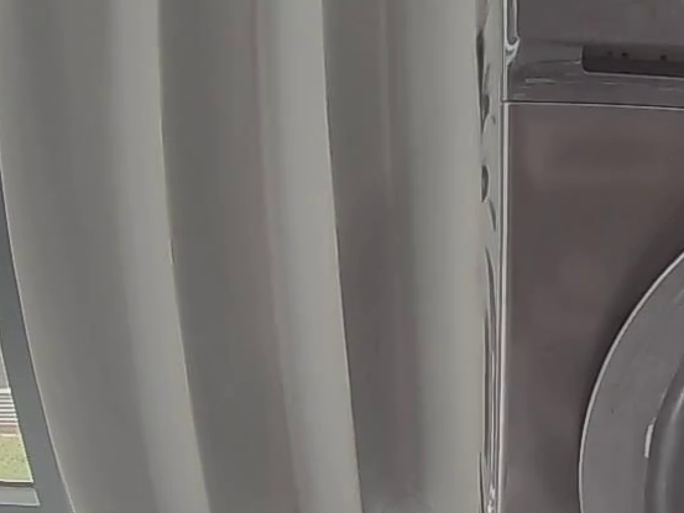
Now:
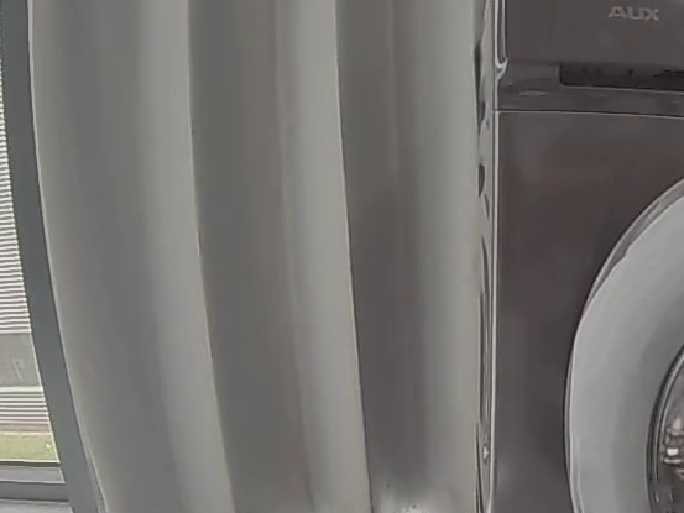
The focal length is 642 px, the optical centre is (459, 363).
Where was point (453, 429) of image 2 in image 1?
[454, 455]
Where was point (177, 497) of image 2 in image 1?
out of view
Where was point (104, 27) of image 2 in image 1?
[72, 19]
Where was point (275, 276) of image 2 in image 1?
[258, 289]
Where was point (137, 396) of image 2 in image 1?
[113, 419]
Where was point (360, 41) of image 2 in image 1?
[350, 30]
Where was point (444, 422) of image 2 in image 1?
[444, 447]
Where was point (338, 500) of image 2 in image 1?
out of view
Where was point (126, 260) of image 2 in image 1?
[98, 272]
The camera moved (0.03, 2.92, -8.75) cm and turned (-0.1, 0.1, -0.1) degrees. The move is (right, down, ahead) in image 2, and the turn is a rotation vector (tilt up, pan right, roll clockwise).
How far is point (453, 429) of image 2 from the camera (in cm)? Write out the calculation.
Match in image 1: (454, 455)
Lens distortion: small
Corrected for the turn = (454, 455) rotated by (0.1, -0.1, 0.1) degrees = (453, 454)
Shift in y = 454 − 429 = 25 px
Pixels from centre = 454 − 363 = 91 px
Depth = (focal length × move down − pixels from centre × move ahead) ÷ shift = (642 × 2.92 − 91 × (-8.75)) ÷ 25 = (1874.64 − (-796.25)) ÷ 25 = 2670.89 ÷ 25 = 106.8 cm
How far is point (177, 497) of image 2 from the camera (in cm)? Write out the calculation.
Match in image 1: out of view, so can't triangulate
Depth ≈ 109.1 cm
